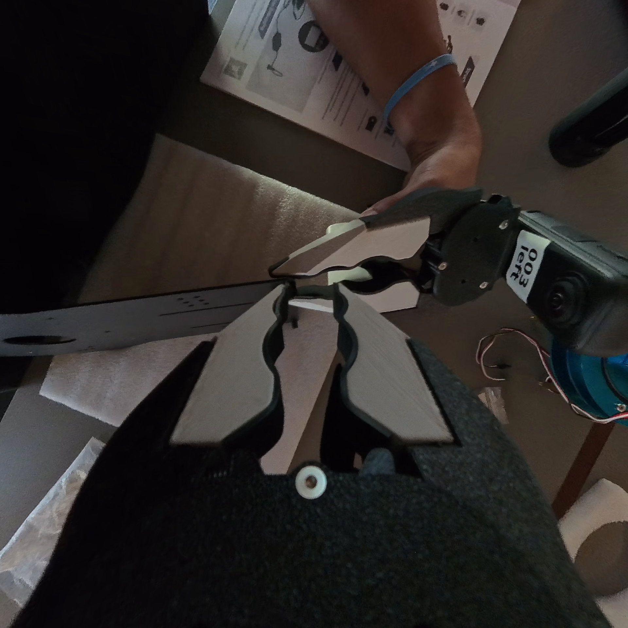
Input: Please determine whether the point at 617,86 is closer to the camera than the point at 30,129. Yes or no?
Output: No.
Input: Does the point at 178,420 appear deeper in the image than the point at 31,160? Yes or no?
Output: No.
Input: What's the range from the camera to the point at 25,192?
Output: About 20.2 cm from the camera.
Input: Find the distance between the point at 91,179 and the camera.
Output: About 24.6 cm.
